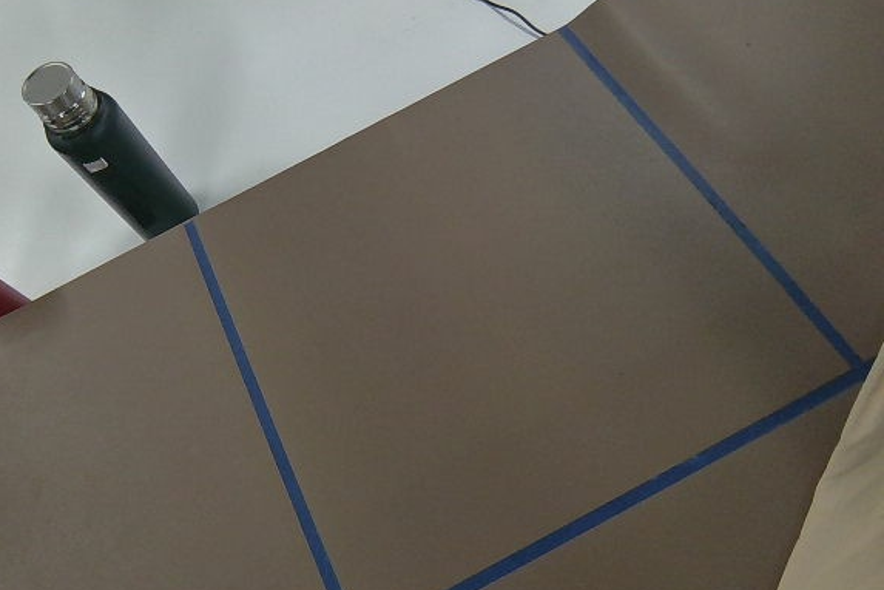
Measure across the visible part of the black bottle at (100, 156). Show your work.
Real span ≈ 6.9 cm
Opposite edges: (81, 176), (134, 123)
Span in the image = √((134 − 81)² + (176 − 123)²) = 75 px
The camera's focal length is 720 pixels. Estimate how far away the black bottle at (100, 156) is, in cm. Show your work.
Depth = focal length × real span ÷ span in the image = 720 × 6.9 ÷ 75 = 66.2 cm
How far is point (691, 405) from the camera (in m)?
0.515
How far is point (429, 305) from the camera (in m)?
0.589
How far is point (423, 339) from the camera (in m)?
0.576
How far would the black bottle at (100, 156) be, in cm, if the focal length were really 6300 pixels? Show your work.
Depth = focal length × real span ÷ span in the image = 6300 × 6.9 ÷ 75 = 579.6 cm
